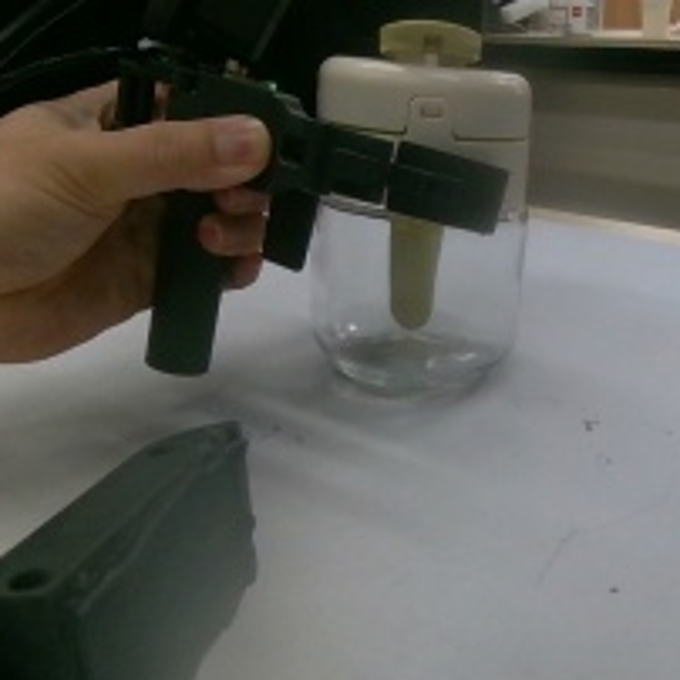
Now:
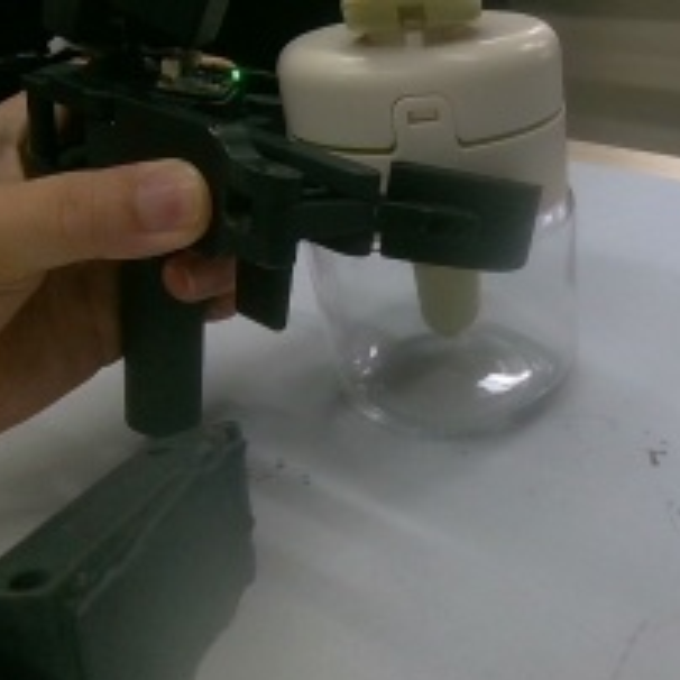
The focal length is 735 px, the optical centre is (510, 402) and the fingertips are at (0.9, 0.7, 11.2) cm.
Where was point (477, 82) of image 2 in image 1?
[473, 96]
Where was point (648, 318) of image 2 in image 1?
[585, 326]
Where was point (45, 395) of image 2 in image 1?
[105, 319]
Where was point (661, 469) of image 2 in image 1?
[590, 430]
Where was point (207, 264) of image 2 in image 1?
[238, 221]
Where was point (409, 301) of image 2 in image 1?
[380, 300]
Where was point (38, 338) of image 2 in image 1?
[102, 272]
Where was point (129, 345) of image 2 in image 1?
[159, 295]
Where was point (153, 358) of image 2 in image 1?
[176, 310]
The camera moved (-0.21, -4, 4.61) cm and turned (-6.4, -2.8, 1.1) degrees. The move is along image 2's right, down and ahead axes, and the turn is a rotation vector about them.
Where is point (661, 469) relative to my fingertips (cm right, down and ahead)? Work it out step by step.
Match in image 1: (590, 430)
Lens distortion: small
Without the rotation = (590, 430) rotated by (6.4, 2.8, -1.1) degrees = (627, 346)
Shift in y = 346 − 469 = -123 px
Pixels from centre = 346 − 402 = -56 px
Depth = (focal length × move down − pixels from centre × move ahead) ÷ shift = (735 × (-4) − (-56) × 4.61) ÷ (-123) = (-2940 − (-258.16)) ÷ (-123) = -2681.84 ÷ (-123) = 21.8 cm
Right of the camera = (x − centre x) × depth ÷ focal length = (661 − 510) × 21.8 ÷ 735 = 4.5 cm
Down from the camera = (y − centre y) × depth ÷ focal length = (469 − 402) × 21.8 ÷ 735 = 2.0 cm
From the fingertips = (right, down, depth) − fingertips = (4.5, 2.0, 21.8) − (0.9, 0.7, 11.2) = (3.6, 1.3, 10.6) cm
Between the fingers? no
